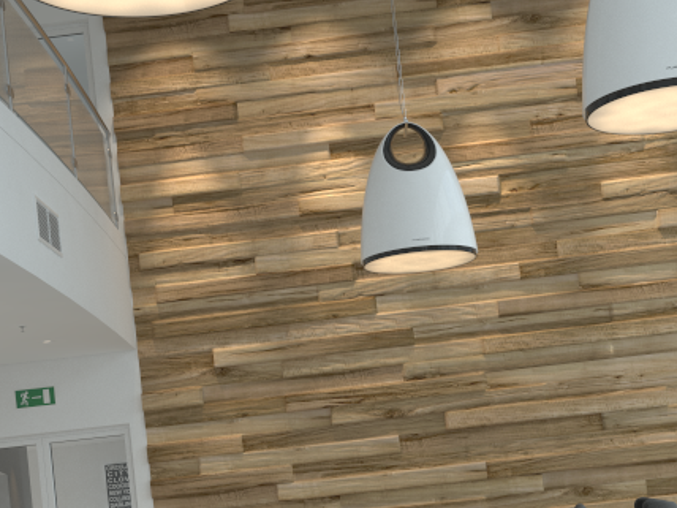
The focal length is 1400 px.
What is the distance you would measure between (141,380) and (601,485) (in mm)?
4540

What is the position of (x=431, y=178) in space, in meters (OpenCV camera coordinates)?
(0.68, -0.55, 10.44)

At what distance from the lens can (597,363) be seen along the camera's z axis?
43.2 ft

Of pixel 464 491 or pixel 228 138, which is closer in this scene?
pixel 464 491

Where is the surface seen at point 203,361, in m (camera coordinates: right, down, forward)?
(-1.30, 1.04, 13.74)

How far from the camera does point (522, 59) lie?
45.1 ft

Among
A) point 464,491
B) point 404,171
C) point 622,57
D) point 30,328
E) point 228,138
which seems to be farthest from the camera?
point 228,138

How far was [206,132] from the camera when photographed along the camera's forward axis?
46.3 ft

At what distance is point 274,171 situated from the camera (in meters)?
13.9

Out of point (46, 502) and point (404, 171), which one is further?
point (46, 502)

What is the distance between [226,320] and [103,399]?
1.43 m

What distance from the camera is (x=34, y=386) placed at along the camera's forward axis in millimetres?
13939

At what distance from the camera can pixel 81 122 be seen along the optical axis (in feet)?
41.5

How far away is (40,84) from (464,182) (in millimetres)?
4243

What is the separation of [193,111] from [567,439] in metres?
4.78

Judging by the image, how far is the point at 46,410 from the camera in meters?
13.9

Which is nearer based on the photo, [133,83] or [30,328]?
[30,328]

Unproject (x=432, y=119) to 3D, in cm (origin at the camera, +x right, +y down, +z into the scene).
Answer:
(91, -127, 1377)

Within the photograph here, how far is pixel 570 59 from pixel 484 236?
1867mm

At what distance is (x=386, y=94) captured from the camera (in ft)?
45.7

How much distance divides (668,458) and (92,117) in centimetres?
612

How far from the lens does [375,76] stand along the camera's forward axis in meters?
14.0

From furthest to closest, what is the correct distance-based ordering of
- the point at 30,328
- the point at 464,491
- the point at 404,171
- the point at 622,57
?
the point at 464,491 > the point at 30,328 > the point at 404,171 > the point at 622,57
